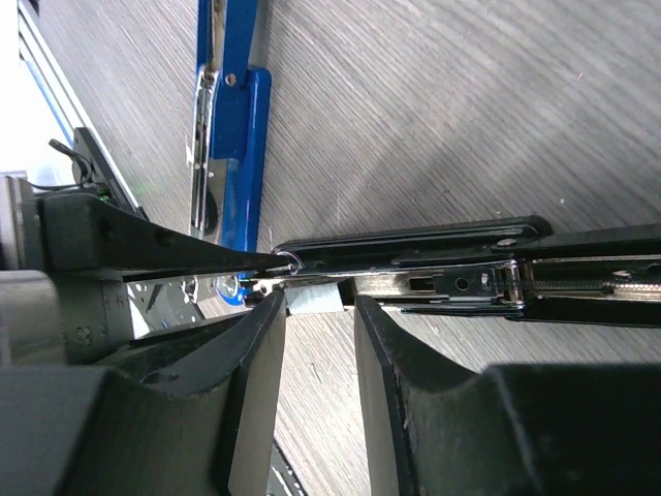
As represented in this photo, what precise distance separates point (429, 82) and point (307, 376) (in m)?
0.179

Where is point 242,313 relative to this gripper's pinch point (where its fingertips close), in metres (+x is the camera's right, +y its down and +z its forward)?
(-0.036, 0.010, 0.037)

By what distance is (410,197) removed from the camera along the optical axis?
17.1 cm

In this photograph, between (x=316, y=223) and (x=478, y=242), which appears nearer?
(x=478, y=242)

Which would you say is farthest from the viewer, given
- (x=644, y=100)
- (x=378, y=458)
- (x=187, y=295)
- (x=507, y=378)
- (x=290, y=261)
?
(x=187, y=295)

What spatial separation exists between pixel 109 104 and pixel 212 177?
0.219 metres

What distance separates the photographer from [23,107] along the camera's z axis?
573 millimetres

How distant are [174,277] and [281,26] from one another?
135 millimetres

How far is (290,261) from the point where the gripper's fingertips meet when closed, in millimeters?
64

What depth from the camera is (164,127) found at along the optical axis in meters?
0.305

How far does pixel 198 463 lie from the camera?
5.7cm

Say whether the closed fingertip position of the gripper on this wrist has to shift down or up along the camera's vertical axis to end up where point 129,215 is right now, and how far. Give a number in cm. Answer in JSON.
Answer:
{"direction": "up", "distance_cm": 3.0}

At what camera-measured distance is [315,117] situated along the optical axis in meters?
0.198

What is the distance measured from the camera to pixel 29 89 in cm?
53.0

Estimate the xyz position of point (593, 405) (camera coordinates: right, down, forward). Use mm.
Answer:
(22, 12, 32)

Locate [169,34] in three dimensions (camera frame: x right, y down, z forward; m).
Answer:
(-0.105, -0.148, 0.272)

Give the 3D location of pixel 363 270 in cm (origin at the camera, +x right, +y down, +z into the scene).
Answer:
(1.6, 0.7, 17.3)

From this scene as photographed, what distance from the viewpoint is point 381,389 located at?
0.246 feet

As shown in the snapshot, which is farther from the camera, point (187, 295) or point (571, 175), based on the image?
point (187, 295)

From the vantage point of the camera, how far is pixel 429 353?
88 mm

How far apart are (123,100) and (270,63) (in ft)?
0.654

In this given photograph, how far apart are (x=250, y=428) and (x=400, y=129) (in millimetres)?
131

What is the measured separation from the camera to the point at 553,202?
0.134 m

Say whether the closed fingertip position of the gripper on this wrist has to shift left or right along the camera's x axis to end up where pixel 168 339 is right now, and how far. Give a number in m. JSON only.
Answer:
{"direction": "left", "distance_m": 0.056}

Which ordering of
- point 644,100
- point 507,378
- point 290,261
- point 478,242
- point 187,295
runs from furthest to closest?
point 187,295
point 290,261
point 478,242
point 644,100
point 507,378

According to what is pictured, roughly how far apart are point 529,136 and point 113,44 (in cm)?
34.4

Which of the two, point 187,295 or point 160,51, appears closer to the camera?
point 160,51
